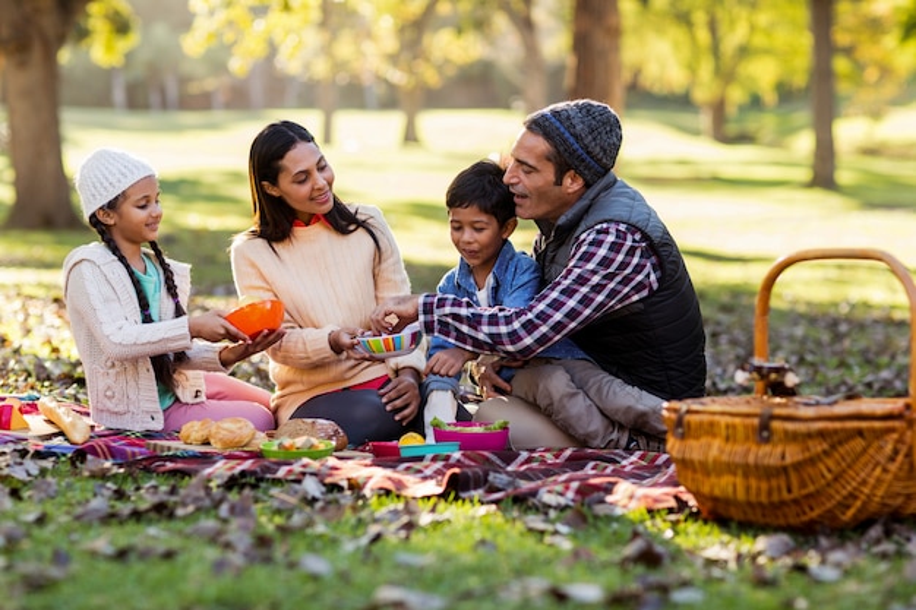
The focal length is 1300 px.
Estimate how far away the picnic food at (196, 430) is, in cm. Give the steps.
Opposite edges: (179, 431), (211, 431)
Real size ≈ 15.7 cm
Size in pixels = 211 - 179 = 32 px
Distance = focal length × real size / size in pixels = 1300 × 15.7 / 32 = 637.8 cm
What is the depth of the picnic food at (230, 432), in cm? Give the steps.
Opposite edges: (209, 436), (257, 431)
Real size ≈ 23.6 cm
Size in pixels = √((257 - 209)² + (436 - 431)²) = 48 px
Distance = focal length × real size / size in pixels = 1300 × 23.6 / 48 = 639.2 cm
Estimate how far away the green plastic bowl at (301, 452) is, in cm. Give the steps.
Opposite edges: (259, 451), (333, 450)
Real size ≈ 34.5 cm
Size in pixels = √((333 - 259)² + (451 - 450)²) = 74 px
Distance = focal length × real size / size in pixels = 1300 × 34.5 / 74 = 606.1 cm
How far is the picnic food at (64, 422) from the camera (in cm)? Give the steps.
Opposite edges: (42, 397), (88, 440)
Real size ≈ 30.7 cm
Size in pixels = √((88 - 42)² + (440 - 397)²) = 63 px
Distance = focal length × real size / size in pixels = 1300 × 30.7 / 63 = 633.5 cm
